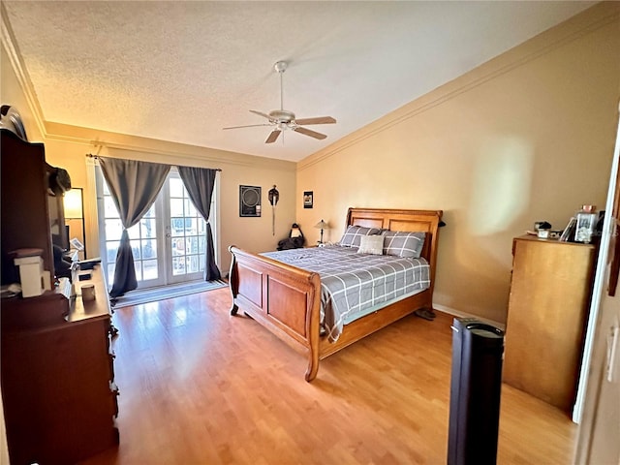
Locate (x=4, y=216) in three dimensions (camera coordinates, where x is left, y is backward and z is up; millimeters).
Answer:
(1408, -1208, 74)

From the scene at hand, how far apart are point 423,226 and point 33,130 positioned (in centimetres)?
452

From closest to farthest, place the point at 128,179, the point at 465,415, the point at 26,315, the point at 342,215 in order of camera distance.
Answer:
the point at 465,415, the point at 26,315, the point at 128,179, the point at 342,215

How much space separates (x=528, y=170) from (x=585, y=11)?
1.39 m

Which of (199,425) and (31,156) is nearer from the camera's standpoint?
(31,156)

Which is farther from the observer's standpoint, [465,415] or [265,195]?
[265,195]

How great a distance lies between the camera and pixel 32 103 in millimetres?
2566

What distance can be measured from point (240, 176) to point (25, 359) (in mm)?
4042

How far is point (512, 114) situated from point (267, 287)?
3.21 meters

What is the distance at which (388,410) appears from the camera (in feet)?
6.05

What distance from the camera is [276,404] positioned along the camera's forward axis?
74.2 inches

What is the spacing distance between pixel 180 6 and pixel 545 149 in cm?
344

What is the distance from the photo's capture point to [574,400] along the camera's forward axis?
183 cm

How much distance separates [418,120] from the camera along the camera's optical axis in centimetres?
364

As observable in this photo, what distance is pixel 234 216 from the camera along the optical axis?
4.98m

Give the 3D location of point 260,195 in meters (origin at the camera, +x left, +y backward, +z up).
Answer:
(1.00, -5.27, 0.75)

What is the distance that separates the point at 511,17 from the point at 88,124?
188 inches

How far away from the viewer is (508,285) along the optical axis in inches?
116

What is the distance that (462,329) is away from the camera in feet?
3.50

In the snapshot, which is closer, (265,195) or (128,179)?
(128,179)

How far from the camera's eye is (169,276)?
14.6 ft

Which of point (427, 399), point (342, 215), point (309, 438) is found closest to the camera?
point (309, 438)

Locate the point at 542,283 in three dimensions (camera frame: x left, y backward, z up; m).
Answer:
(-1.75, -1.98, -0.38)
